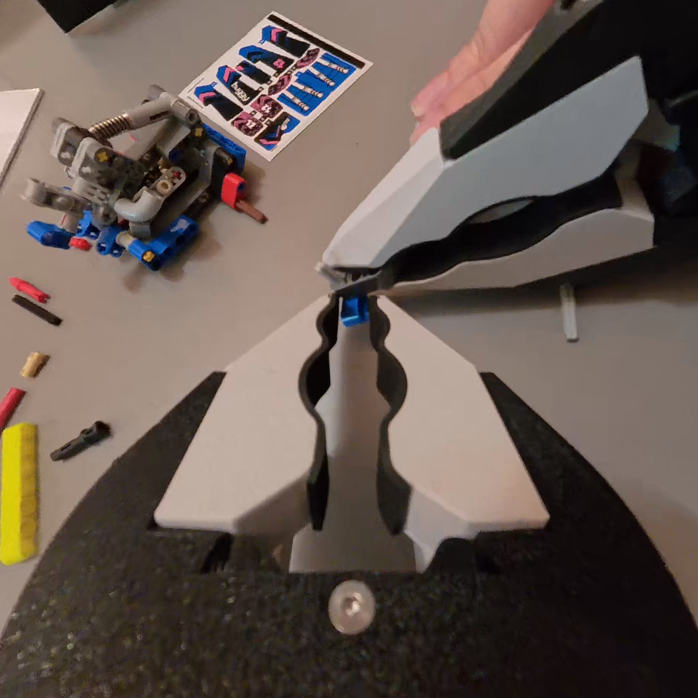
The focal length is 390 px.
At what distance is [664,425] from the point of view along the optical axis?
0.435 ft

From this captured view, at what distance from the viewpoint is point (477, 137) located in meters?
0.09

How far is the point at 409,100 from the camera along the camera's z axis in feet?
0.64

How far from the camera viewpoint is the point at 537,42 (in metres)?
0.07

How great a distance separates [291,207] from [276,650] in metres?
0.18

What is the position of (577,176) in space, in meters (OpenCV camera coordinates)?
(0.057, -0.044, 0.095)

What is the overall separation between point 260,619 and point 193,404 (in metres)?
0.05

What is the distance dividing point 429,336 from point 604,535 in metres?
0.06

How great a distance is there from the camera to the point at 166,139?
6.76 inches

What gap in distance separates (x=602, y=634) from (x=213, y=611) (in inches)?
1.90

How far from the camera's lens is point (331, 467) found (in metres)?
0.15

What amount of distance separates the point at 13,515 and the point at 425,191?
197mm

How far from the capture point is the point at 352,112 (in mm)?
199

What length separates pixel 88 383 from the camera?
0.18 meters

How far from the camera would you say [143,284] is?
19.1 cm

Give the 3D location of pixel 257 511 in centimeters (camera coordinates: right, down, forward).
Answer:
(-1.5, 2.7, 6.6)

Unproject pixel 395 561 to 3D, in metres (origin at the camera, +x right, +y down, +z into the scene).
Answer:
(0.016, 0.073, 0.136)
